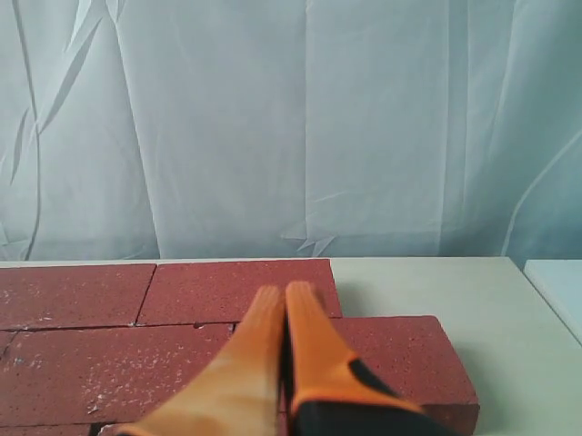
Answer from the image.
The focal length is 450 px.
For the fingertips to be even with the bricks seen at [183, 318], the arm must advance 33.8 centimeters.
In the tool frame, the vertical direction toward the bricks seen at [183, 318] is down.
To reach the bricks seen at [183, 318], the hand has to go left.
